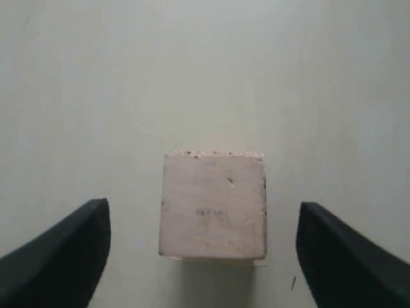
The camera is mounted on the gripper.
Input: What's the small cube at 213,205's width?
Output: About 4.1 centimeters
